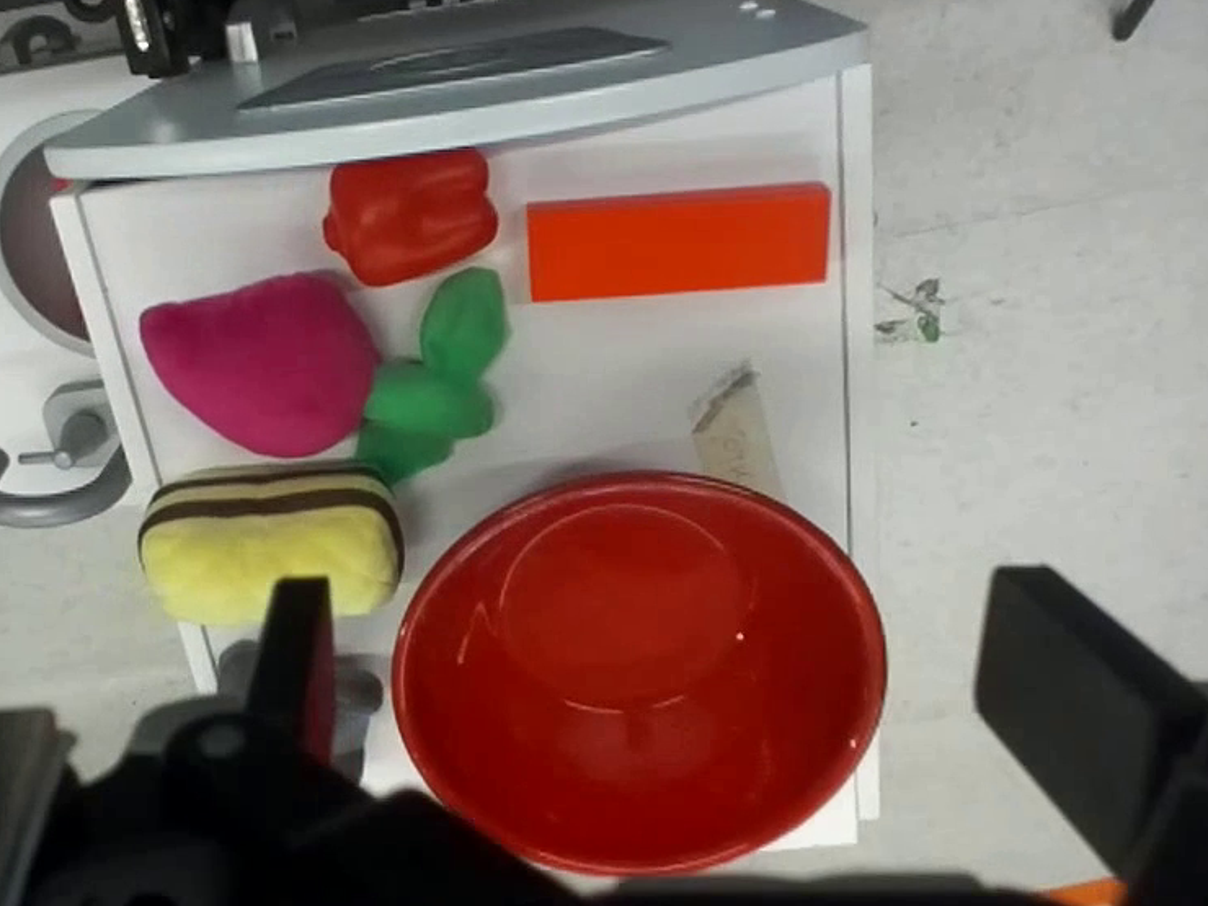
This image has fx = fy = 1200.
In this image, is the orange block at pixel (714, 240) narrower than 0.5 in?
no
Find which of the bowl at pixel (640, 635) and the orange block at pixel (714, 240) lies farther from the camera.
the bowl
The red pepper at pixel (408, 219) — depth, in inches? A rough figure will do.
13 in
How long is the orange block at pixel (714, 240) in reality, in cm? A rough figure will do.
9 cm
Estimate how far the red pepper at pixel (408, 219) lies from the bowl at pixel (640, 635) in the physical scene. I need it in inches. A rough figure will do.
7 in
